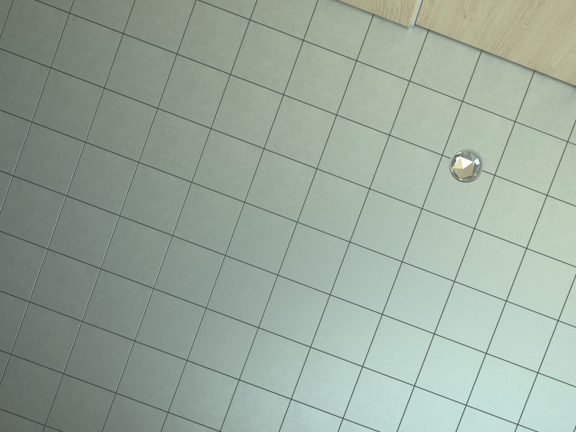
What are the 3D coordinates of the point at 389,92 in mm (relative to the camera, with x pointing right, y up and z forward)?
(579, 673, 3837)

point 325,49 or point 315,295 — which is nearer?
point 315,295

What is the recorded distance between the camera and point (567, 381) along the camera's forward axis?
136 inches

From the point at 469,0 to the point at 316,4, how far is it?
0.88m

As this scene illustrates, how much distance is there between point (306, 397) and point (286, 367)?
21cm

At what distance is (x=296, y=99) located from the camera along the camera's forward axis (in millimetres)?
3846

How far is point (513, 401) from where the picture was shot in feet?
11.3

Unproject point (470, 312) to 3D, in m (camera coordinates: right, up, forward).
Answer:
(1.06, -0.54, 3.56)

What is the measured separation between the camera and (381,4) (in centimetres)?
379

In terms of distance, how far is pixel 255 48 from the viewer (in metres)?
3.91

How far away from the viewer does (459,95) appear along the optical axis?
3821 mm

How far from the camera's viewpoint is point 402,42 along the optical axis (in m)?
3.89

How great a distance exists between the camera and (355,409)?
3.46 m

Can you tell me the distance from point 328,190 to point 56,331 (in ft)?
5.81

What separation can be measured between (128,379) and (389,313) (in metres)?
1.57

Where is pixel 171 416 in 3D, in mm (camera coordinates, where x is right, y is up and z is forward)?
(-682, -1139, 3488)

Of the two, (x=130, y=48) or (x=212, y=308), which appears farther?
(x=130, y=48)

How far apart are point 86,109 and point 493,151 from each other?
2.34 m

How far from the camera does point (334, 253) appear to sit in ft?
12.0

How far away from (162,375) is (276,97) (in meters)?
1.72
